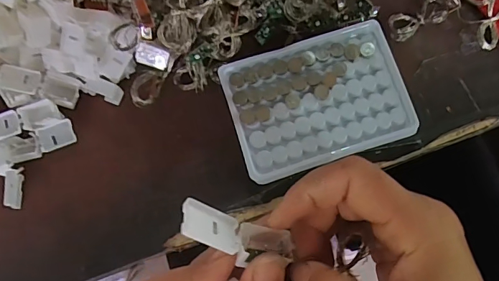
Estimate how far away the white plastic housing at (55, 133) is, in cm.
32.4
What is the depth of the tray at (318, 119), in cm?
31.0
